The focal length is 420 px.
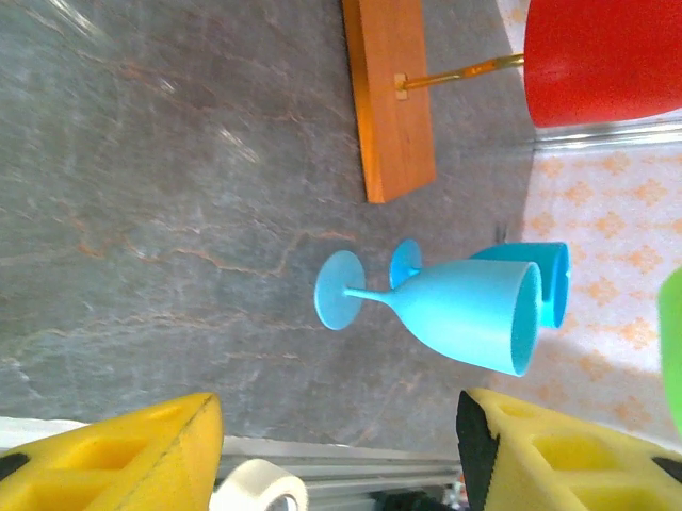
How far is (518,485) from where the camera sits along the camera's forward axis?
0.201 feet

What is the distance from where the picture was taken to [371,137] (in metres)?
0.39

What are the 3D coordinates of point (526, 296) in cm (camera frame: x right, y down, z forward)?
(14.9, 3.1, 32.6)

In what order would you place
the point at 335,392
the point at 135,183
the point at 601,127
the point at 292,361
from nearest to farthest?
the point at 135,183, the point at 292,361, the point at 335,392, the point at 601,127

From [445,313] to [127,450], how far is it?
0.25m

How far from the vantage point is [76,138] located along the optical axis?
0.688 ft

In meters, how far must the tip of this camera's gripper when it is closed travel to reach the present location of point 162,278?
0.19

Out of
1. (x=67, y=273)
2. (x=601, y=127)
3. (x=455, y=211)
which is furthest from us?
(x=601, y=127)

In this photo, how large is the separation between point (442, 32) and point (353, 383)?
1.460 feet

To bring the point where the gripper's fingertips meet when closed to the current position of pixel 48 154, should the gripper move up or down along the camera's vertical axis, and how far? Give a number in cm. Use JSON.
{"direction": "up", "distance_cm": 8.4}

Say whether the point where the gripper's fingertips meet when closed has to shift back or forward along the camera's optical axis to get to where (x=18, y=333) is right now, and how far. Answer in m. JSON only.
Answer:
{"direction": "forward", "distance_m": 0.103}

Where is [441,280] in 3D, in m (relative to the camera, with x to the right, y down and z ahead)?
(0.077, 0.018, 0.307)

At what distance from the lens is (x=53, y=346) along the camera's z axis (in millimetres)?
209

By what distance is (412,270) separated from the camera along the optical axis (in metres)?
0.49

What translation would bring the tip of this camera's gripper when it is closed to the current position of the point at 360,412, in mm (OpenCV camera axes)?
(25, 129, 344)

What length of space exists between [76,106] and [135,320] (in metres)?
0.12

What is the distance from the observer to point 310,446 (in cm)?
37.5

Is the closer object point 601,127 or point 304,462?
point 304,462

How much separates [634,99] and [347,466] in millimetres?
390

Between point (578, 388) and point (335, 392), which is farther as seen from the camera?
point (578, 388)

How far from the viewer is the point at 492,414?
2.99 inches

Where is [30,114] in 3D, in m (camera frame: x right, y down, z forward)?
(-0.143, -0.067, 0.194)

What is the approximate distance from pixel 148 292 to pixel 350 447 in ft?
0.92

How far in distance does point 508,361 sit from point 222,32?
28.6 centimetres

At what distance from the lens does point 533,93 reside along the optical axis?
0.21 metres

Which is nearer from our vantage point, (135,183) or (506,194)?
(135,183)

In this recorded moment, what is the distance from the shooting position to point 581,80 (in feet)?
0.66
